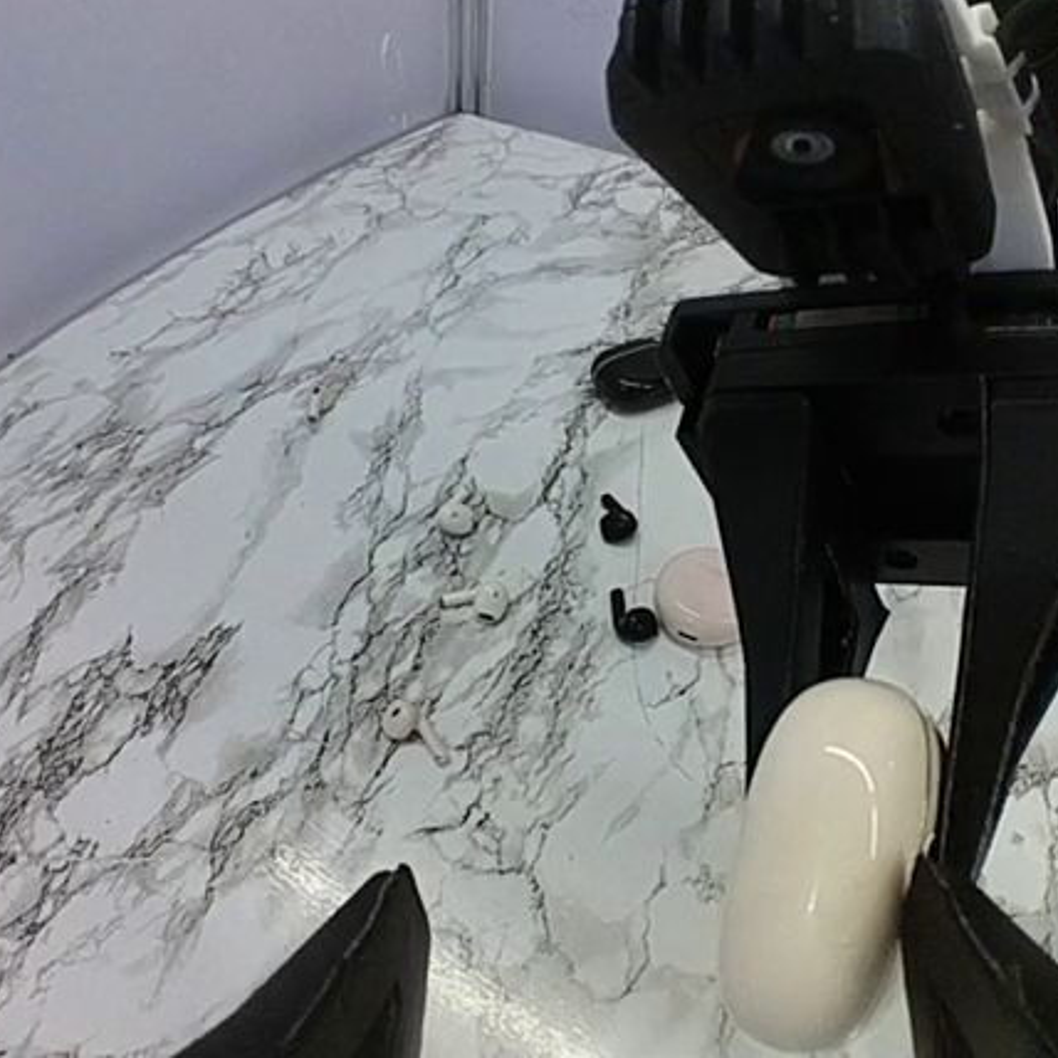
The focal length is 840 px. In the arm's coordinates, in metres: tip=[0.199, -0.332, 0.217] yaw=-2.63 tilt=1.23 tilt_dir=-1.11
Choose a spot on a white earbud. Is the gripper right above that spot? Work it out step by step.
White earbud: pixel (488, 599)
Spot straight below the gripper: below the image
Error right in the image ≈ -0.054 m
Error up in the image ≈ 0.196 m
Image right, in the arm's axes = (cos(yaw), sin(yaw)) = (cos(-2.63), sin(-2.63)) = (-0.872, -0.490)
Image up, in the arm's axes = (-sin(yaw), cos(yaw)) = (0.490, -0.872)
Move = error right × image right + error up × image up = -0.054 × (-0.872, -0.490) + 0.196 × (0.490, -0.872) = (0.143, -0.144) m
New position = tip + move = (0.199, -0.332) + (0.143, -0.144) = (0.342, -0.476) m
Distance to move = √(0.143² + (-0.144)²) = 0.203 m
Lined up (within 0.02 m)? 0.203 ≥ 0.02, so no
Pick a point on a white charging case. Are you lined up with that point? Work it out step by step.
White charging case: pixel (693, 599)
Spot straight below the gripper: below the image
Error right in the image ≈ 0.037 m
Error up in the image ≈ 0.196 m
Image right, in the arm's axes = (cos(yaw), sin(yaw)) = (cos(-2.63), sin(-2.63)) = (-0.872, -0.490)
Image up, in the arm's axes = (-sin(yaw), cos(yaw)) = (0.490, -0.872)
Move = error right × image right + error up × image up = 0.037 × (-0.872, -0.490) + 0.196 × (0.490, -0.872) = (0.064, -0.189) m
New position = tip + move = (0.199, -0.332) + (0.064, -0.189) = (0.263, -0.521) m
Distance to move = √(0.064² + (-0.189)²) = 0.200 m
Lined up (within 0.02 m)? 0.200 ≥ 0.02, so no
